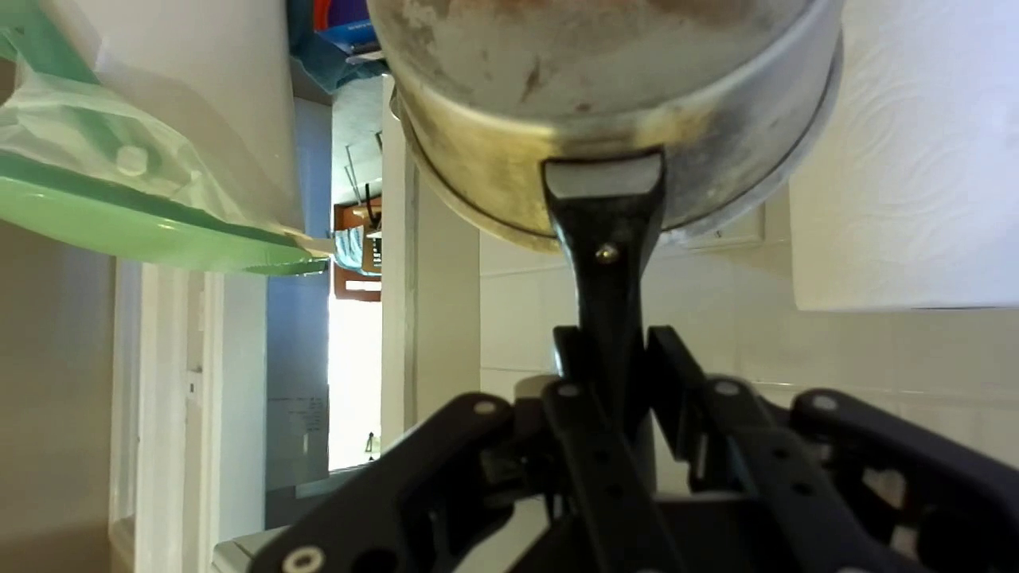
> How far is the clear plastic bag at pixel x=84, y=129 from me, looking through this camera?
315 mm
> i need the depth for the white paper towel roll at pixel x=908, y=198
259 mm
